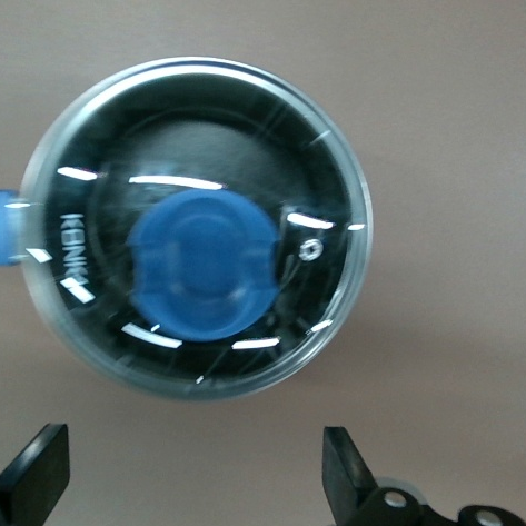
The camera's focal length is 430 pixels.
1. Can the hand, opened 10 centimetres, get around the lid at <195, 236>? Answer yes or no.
no
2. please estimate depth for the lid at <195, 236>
17.3 centimetres
